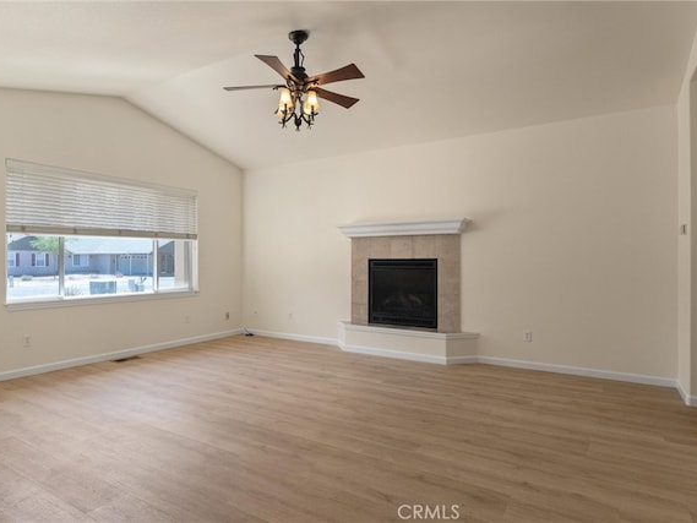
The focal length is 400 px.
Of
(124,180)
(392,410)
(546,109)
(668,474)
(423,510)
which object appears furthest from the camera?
(124,180)

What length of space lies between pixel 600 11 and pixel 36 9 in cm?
403

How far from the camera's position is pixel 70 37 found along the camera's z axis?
10.5ft

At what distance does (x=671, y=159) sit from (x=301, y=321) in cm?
491

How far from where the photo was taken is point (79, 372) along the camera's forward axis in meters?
4.43

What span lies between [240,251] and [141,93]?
2841 mm

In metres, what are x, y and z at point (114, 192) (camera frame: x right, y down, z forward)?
(-3.03, -0.89, 5.15)

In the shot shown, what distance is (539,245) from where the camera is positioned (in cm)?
468

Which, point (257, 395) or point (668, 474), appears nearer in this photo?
point (668, 474)

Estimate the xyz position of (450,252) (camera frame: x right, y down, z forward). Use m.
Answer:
(1.29, -0.11, 5.18)

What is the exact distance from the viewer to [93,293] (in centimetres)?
505

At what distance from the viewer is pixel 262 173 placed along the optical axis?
6.73 m

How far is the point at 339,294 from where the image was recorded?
19.6ft

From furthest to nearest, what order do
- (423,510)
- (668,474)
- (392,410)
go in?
1. (392,410)
2. (668,474)
3. (423,510)

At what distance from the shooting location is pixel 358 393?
12.5 feet

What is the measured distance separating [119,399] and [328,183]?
154 inches

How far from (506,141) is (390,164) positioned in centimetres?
150

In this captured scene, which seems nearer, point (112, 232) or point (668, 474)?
point (668, 474)

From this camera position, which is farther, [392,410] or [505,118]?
[505,118]

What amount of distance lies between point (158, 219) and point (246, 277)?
5.85 feet

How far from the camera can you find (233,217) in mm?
6789

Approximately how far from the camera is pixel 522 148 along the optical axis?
4.77 meters

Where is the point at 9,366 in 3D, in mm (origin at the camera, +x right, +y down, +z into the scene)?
(-3573, 1109, 4158)
